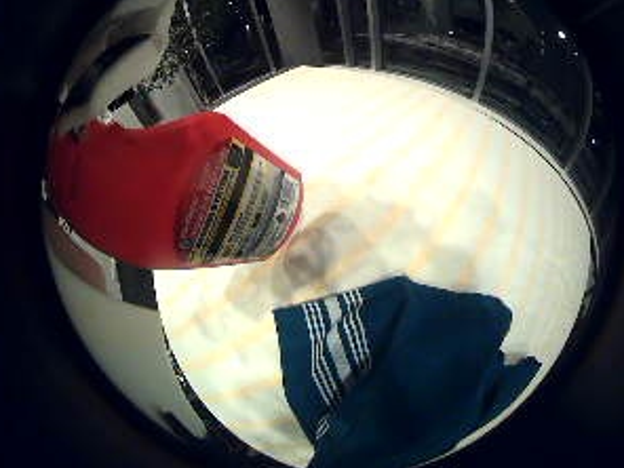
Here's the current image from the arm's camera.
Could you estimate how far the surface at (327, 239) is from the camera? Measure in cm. The camera is 21.6 cm from the surface at (327, 239).
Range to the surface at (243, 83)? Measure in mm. It's about 2229 mm away.
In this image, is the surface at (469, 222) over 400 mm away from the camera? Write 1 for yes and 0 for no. 0
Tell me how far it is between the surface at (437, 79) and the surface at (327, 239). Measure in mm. approx 2275 mm
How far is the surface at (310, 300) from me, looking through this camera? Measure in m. Its depth is about 0.189 m.
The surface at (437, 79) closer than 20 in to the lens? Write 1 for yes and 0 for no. 0
